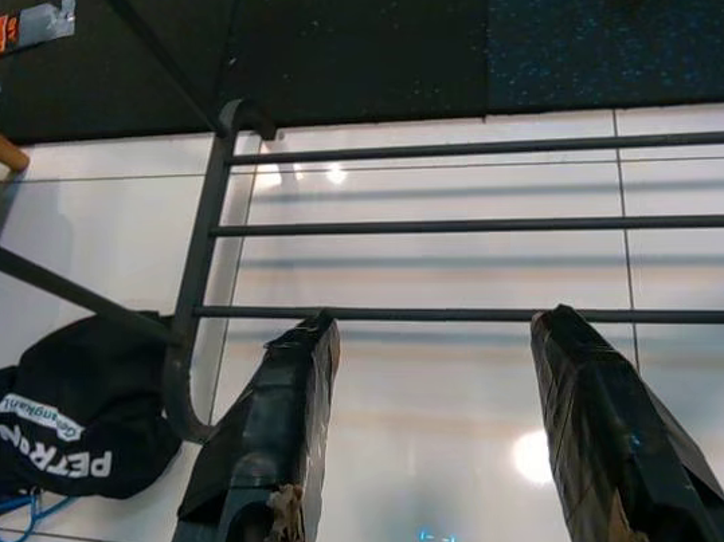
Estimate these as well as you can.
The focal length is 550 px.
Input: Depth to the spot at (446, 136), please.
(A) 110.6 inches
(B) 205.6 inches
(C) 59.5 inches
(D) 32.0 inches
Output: D
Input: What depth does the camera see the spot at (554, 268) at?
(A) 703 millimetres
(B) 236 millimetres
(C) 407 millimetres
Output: A
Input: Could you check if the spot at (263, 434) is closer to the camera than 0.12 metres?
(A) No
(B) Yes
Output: B
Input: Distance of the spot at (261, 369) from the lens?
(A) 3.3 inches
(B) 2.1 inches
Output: A
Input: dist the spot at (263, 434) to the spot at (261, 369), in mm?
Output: 16 millimetres.
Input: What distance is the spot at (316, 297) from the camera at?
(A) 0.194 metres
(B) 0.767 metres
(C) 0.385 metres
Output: B
